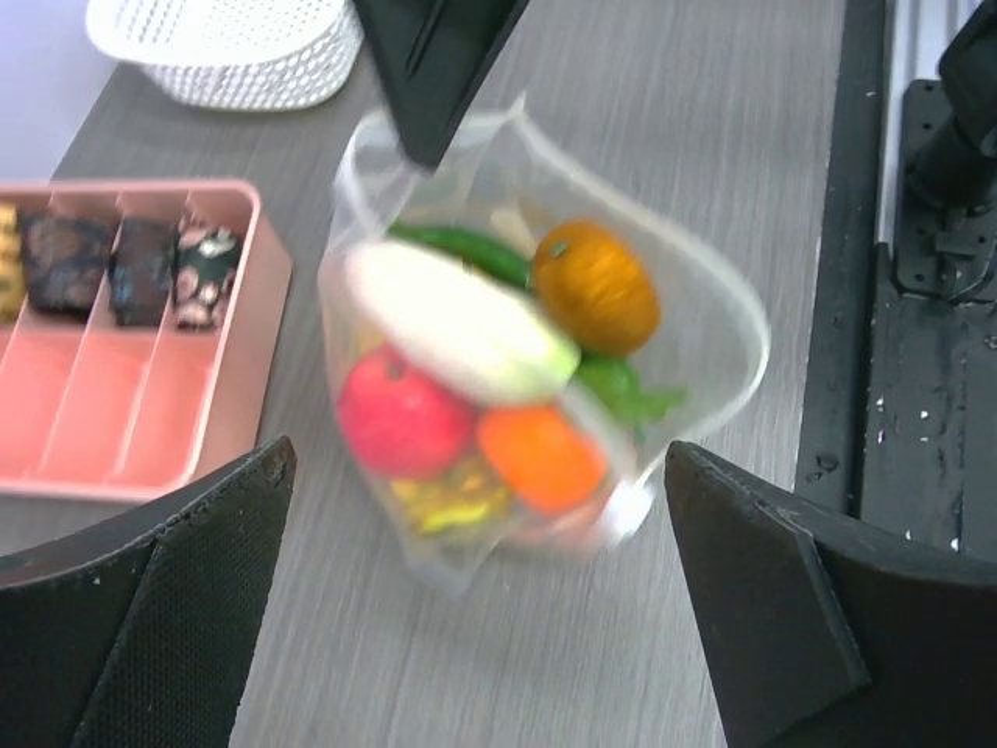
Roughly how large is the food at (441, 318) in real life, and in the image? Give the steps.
Real size ~ 12.4 cm
Edge pixels: (345, 268), (564, 383)
Apparent size = sqrt((564 - 345)**2 + (383 - 268)**2) = 247 px
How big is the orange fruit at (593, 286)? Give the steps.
Real size ~ 6.8 cm
Edge pixels: (545, 238), (647, 340)
Apparent size = sqrt((647 - 545)**2 + (340 - 238)**2) = 144 px
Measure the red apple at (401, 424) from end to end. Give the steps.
Real size ~ 7.3 cm
Edge pixels: (345, 384), (454, 462)
Apparent size = sqrt((454 - 345)**2 + (462 - 384)**2) = 134 px
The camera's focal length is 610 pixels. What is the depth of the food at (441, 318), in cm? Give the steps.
Depth = focal length * real size / apparent size = 610 * 12.4 / 247 = 30.6 cm
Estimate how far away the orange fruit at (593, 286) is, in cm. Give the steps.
Depth = focal length * real size / apparent size = 610 * 6.8 / 144 = 28.8 cm
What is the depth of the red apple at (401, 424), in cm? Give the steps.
Depth = focal length * real size / apparent size = 610 * 7.3 / 134 = 33.2 cm
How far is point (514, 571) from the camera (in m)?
0.414
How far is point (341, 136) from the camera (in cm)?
56.2
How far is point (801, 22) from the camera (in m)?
0.549
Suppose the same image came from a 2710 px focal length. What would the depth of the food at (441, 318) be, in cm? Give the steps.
Depth = focal length * real size / apparent size = 2710 * 12.4 / 247 = 136.0 cm
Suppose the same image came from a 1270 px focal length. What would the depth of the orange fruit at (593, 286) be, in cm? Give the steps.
Depth = focal length * real size / apparent size = 1270 * 6.8 / 144 = 60.0 cm
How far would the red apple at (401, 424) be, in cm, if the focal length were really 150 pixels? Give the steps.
Depth = focal length * real size / apparent size = 150 * 7.3 / 134 = 8.2 cm
